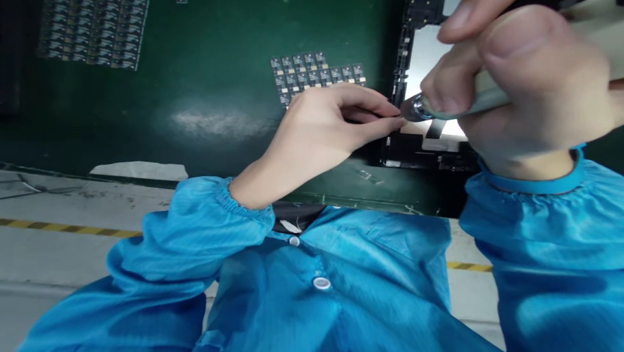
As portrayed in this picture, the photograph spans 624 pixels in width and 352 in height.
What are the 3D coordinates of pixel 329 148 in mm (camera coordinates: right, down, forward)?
(14, -30, 169)

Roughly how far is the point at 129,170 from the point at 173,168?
0.049 meters

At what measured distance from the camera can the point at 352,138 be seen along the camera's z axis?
0.171m

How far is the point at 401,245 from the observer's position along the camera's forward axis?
0.384 meters

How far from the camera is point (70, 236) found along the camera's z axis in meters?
1.083

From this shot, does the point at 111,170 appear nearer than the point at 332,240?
Yes

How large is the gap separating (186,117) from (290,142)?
0.140 m

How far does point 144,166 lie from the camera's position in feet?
0.749

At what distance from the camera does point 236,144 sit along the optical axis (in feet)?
0.750

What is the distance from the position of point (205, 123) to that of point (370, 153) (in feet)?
0.616

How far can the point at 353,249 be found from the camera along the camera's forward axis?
1.205 feet

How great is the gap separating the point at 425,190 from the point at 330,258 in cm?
18.8

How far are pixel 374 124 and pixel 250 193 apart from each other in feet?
0.424

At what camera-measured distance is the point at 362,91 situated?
17.6 centimetres

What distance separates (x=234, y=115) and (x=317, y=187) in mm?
138

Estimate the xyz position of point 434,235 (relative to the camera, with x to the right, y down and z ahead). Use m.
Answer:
(0.214, 0.135, 0.409)

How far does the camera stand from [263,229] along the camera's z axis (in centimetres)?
20.8

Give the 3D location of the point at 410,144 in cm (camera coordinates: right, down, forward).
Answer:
(9.7, -4.3, 21.5)

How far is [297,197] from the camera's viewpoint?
249 millimetres
